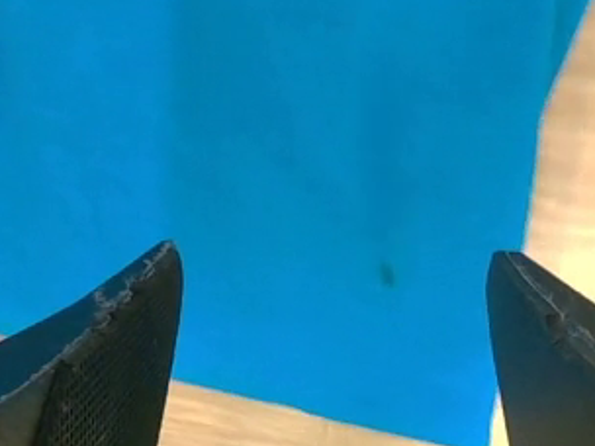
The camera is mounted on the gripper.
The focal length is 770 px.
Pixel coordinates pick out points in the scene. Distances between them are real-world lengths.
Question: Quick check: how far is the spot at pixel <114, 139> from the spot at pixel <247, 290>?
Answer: 6.0 centimetres

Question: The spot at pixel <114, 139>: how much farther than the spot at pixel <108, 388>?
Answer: 12.9 centimetres

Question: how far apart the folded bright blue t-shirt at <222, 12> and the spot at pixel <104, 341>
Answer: 14.2 centimetres

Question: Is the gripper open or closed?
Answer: The gripper is open.

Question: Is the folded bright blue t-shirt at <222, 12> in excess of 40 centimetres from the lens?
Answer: Nope

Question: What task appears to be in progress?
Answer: Possibly handling or folding fabric.

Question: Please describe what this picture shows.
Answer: The picture shows a bright blue piece of fabric lying on a light wood-coloured surface, with two black gripper fingers visible at the lower corners.

